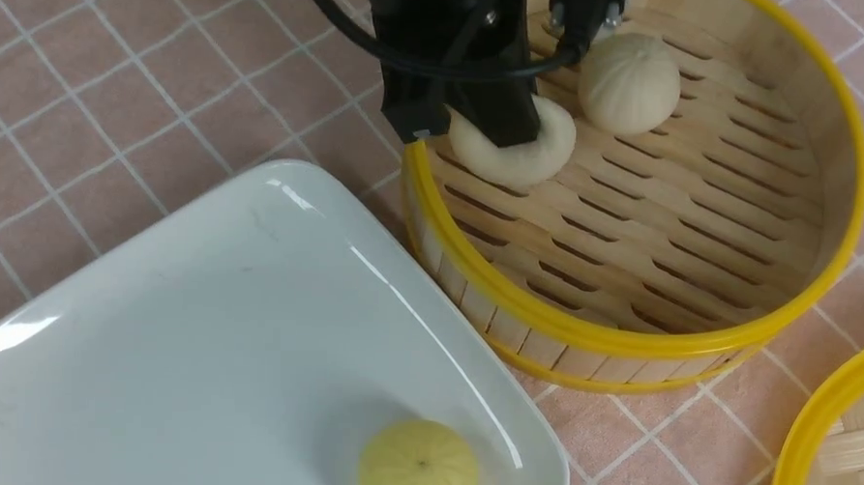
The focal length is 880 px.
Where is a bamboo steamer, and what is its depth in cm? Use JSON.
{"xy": [627, 272], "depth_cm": 44.2}
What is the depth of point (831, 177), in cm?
45.3
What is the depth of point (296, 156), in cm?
48.5
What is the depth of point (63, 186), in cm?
47.3
